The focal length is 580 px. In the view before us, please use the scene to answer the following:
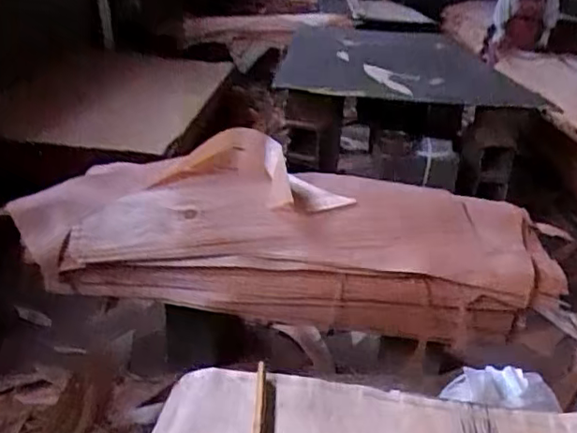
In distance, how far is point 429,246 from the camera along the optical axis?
164.2 cm

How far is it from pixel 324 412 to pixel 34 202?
127.7cm

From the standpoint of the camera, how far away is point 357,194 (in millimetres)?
1753

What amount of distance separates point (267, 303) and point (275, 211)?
27.2 centimetres

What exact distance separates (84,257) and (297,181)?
0.73 meters

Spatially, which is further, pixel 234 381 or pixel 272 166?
pixel 272 166

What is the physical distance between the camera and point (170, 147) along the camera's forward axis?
2.58 metres

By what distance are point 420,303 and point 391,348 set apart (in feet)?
1.46

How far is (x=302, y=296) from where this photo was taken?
5.451 feet

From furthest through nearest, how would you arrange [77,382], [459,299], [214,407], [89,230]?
[77,382] → [89,230] → [459,299] → [214,407]

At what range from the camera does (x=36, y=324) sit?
88.18 inches

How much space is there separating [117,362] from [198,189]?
0.75 m

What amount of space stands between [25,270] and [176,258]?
0.95 meters

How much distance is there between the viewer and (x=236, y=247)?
1676 mm

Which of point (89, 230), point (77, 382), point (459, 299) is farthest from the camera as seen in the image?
point (77, 382)

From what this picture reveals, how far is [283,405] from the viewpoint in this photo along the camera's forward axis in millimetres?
859

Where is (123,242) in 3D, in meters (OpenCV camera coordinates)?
(-0.491, 0.076, 1.699)

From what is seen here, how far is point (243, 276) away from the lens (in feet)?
5.46

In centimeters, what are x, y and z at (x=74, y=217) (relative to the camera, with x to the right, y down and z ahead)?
(-64.9, 0.4, 173.4)

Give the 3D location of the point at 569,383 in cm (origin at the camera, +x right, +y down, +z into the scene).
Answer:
(114.7, 68.4, 237.9)

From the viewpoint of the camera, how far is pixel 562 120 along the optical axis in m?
2.68

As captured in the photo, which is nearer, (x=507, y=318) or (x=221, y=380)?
(x=221, y=380)

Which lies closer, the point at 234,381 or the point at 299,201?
the point at 234,381
